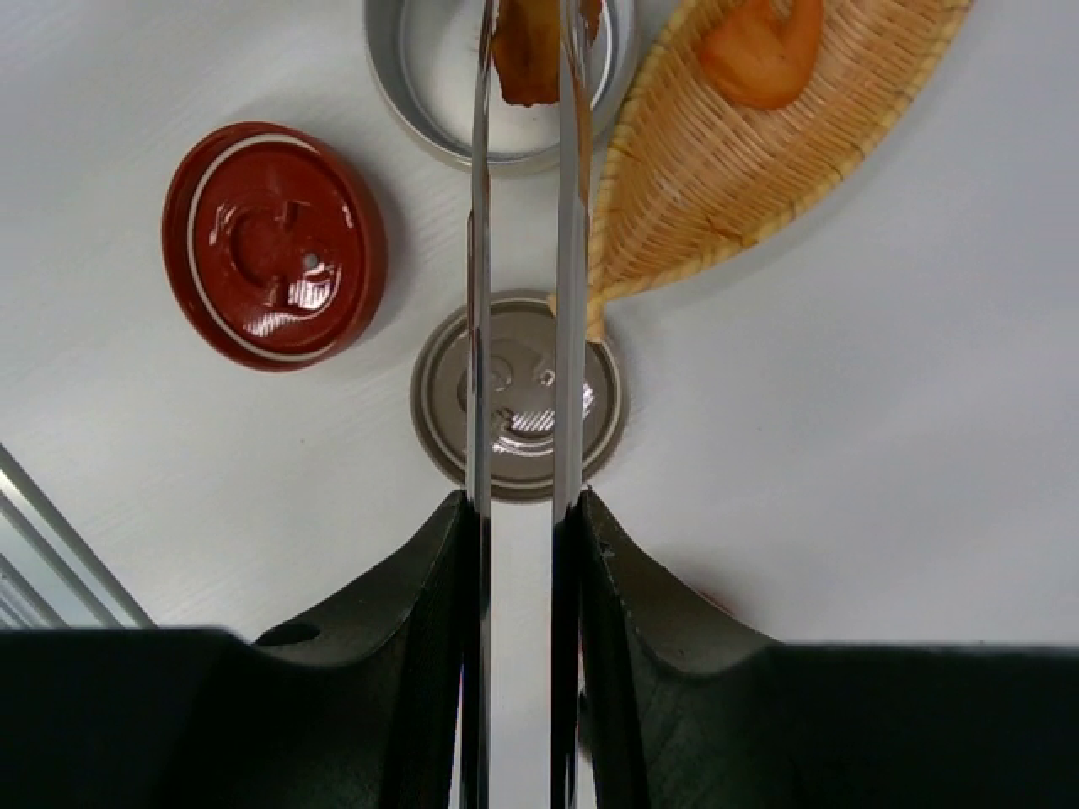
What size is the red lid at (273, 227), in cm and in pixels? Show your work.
Real size ≈ 11.7 cm
Edge pixels: (273, 125), (273, 369)
Apparent size = 369 − 125 = 244 px
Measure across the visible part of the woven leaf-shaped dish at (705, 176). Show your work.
Real size ≈ 10.0 cm
Edge pixels: (645, 60), (818, 198)
Apparent size = √((818 − 645)² + (198 − 60)²) = 221 px
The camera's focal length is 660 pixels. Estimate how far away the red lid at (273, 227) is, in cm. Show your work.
Depth = focal length × real size ÷ apparent size = 660 × 11.7 ÷ 244 = 31.6 cm
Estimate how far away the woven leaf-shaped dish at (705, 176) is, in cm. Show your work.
Depth = focal length × real size ÷ apparent size = 660 × 10.0 ÷ 221 = 29.9 cm
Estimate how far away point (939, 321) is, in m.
0.350
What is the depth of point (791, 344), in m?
0.355
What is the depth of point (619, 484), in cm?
38.2
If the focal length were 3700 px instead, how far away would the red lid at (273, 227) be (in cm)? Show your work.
Depth = focal length × real size ÷ apparent size = 3700 × 11.7 ÷ 244 = 177.4 cm
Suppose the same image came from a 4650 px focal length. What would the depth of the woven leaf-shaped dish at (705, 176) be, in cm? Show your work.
Depth = focal length × real size ÷ apparent size = 4650 × 10.0 ÷ 221 = 210.4 cm
